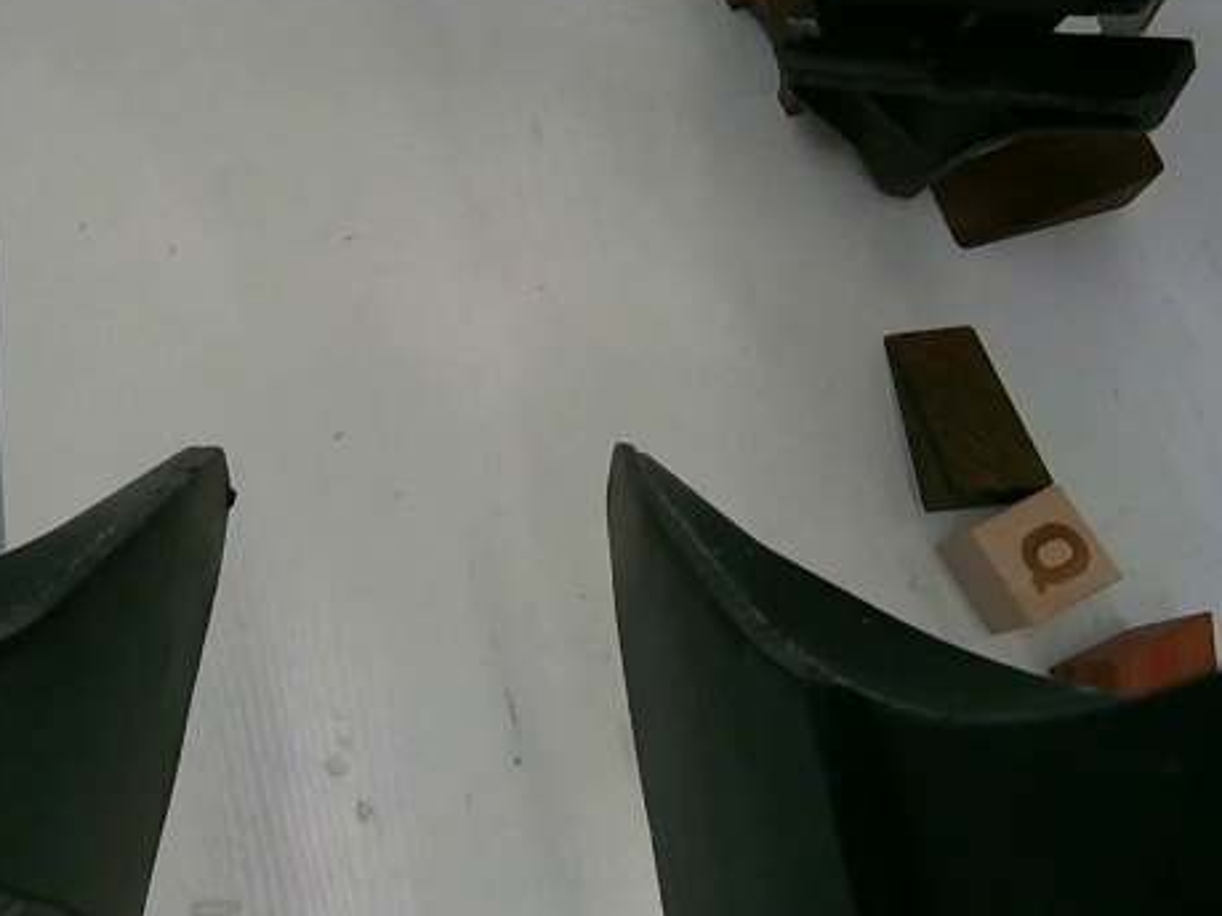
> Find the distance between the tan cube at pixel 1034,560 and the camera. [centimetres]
Approximately 28.7 cm
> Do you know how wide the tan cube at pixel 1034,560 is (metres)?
Approximately 0.039 m
